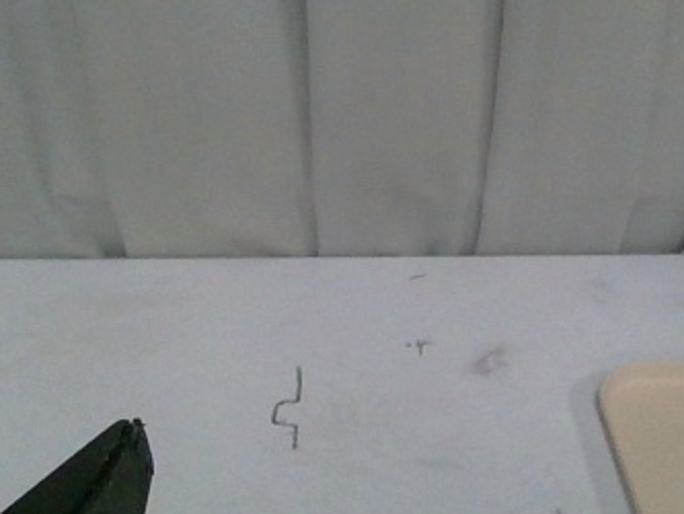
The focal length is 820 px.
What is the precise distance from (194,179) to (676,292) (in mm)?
347

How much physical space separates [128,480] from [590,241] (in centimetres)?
54.6

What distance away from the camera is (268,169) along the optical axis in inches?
21.96

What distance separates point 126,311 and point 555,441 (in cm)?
29.8

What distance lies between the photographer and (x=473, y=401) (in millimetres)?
479

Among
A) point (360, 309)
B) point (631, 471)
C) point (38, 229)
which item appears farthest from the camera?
point (38, 229)

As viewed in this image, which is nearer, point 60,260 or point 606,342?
point 606,342

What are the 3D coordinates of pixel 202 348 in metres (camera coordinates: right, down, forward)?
(-0.089, 0.058, 0.532)

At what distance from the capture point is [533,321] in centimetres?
54.5

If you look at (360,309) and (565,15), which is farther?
(360,309)

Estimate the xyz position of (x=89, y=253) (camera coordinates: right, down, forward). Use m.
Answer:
(-0.187, -0.002, 0.623)

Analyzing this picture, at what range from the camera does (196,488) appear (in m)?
0.430

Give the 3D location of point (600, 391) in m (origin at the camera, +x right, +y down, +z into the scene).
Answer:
(0.152, 0.079, 0.473)

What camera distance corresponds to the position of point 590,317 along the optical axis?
21.59 inches

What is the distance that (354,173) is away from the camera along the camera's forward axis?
21.82 inches

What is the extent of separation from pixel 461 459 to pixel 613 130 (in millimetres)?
240

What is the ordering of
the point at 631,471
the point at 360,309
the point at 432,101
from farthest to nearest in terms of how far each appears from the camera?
the point at 360,309, the point at 432,101, the point at 631,471

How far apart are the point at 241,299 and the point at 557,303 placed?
0.220 meters

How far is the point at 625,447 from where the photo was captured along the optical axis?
442 mm

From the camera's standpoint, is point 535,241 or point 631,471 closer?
point 631,471

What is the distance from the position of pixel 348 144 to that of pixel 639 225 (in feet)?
0.743

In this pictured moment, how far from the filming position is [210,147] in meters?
0.546

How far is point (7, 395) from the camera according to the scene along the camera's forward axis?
0.501m
